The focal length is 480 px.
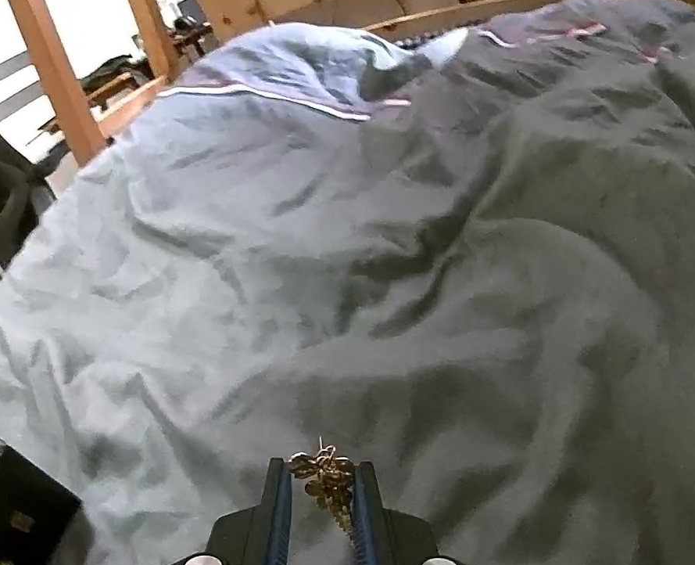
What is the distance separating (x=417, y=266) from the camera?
0.814 feet

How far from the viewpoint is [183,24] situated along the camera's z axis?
5.218 feet

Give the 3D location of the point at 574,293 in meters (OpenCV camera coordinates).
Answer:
(0.085, 0.002, 0.168)

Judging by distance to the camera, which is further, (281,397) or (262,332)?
(262,332)

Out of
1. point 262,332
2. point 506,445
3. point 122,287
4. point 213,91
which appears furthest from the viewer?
point 213,91

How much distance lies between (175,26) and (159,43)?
1053 millimetres

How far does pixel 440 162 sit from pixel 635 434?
210 millimetres

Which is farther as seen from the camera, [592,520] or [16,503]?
[16,503]

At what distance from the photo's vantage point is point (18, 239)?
1.188 metres

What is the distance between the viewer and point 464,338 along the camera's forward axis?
0.189m

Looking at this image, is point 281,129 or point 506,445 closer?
point 506,445

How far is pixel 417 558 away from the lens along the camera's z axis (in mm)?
79

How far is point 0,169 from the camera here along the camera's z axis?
109.5cm

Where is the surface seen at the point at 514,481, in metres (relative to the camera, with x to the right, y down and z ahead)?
(0.056, 0.064, 0.143)

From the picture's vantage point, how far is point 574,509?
118 millimetres

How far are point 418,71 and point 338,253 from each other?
301 mm

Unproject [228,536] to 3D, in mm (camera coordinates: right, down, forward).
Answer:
(-23, 48, 82)

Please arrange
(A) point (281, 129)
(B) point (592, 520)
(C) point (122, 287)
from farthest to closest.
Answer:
(A) point (281, 129)
(C) point (122, 287)
(B) point (592, 520)

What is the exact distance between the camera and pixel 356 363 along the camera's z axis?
0.192 metres

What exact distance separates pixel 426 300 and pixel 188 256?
168 millimetres

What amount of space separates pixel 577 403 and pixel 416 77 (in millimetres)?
413

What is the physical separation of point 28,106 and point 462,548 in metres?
2.693

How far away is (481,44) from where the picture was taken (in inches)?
14.64
